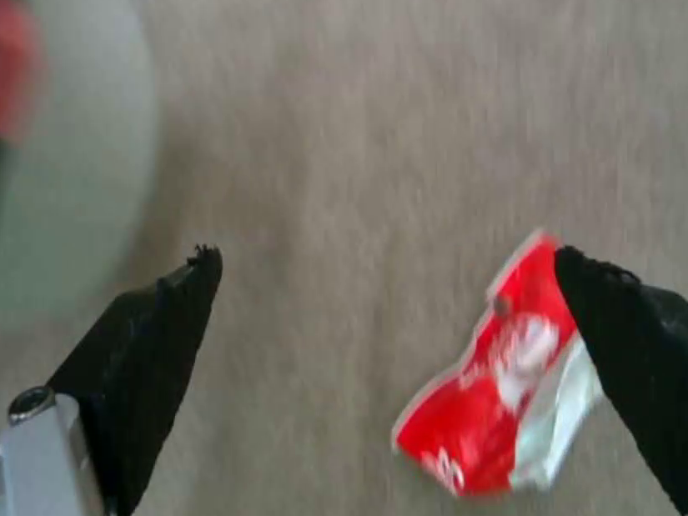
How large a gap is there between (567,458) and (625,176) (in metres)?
0.18

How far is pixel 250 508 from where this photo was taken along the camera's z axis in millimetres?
285

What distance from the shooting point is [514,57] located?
1.262 ft

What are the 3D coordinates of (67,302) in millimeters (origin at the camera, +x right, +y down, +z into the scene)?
(-247, 30, 368)

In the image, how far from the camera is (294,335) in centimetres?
32.4

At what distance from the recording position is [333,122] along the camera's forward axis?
39.2 centimetres

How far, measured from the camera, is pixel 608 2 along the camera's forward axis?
1.280 ft

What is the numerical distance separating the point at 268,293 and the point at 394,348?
0.360 ft

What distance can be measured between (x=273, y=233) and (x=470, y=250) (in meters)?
0.17

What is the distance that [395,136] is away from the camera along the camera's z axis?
0.37m

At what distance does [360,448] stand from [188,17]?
1.353 feet

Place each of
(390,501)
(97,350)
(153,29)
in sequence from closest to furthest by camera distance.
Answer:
1. (97,350)
2. (390,501)
3. (153,29)

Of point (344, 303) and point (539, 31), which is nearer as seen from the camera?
point (344, 303)

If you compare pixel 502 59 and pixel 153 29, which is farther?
pixel 153 29

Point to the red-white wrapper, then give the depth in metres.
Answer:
(498, 380), 0.244 metres

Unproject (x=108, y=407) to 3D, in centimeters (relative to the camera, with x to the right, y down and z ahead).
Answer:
(-4.3, 2.0, 7.5)

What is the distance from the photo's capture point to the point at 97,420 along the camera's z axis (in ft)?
0.24

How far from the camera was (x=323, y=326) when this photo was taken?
0.32 metres
